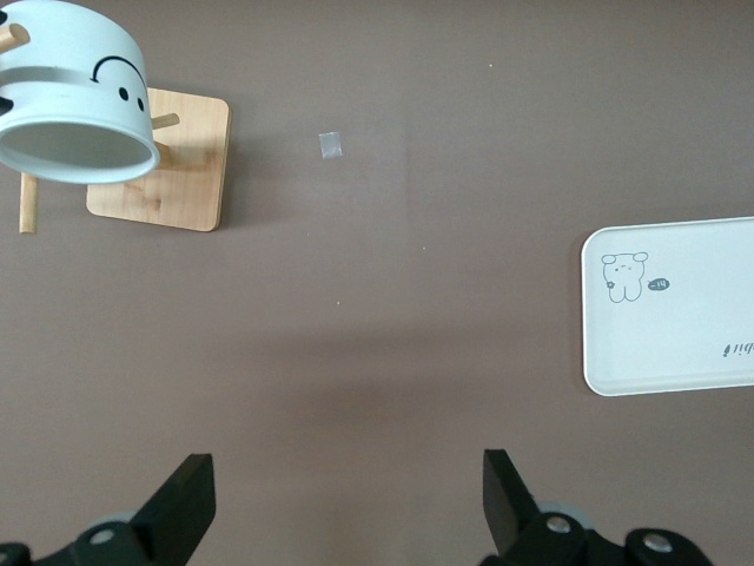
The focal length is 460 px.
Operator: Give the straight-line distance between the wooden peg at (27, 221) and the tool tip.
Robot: 0.317 m.
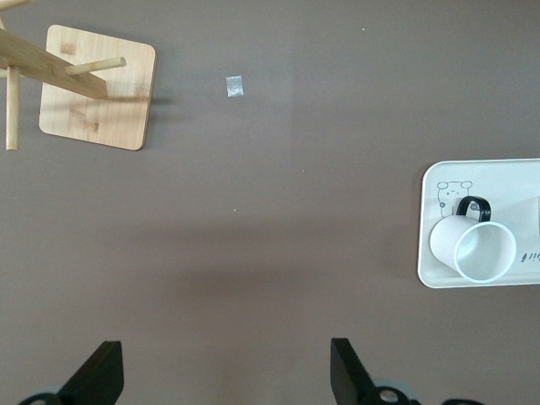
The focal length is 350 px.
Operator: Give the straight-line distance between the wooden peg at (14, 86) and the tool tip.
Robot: 0.320 m.
